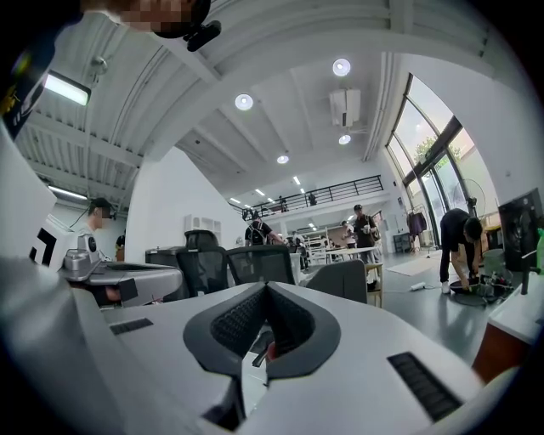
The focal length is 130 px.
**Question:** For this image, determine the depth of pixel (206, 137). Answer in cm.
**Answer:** 372.8 cm

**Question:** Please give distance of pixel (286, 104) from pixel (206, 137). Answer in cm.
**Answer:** 281.2 cm

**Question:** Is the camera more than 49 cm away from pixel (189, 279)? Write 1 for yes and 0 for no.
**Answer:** 1

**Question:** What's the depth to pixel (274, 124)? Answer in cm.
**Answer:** 375.4 cm

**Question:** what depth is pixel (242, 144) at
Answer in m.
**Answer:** 4.500 m

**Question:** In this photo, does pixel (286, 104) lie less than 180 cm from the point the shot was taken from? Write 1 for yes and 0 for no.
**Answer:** 0

